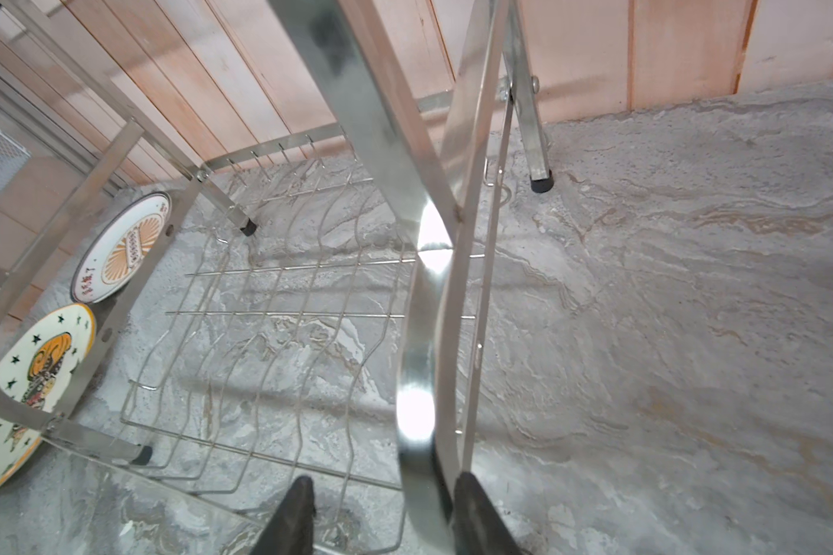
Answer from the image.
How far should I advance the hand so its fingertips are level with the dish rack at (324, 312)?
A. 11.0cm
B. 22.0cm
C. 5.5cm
B.
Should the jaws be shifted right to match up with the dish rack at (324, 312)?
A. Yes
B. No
B.
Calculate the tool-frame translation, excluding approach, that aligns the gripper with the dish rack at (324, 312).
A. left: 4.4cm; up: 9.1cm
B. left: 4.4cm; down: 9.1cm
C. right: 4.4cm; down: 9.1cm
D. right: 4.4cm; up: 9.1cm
B.
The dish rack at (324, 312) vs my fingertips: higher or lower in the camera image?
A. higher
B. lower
A.
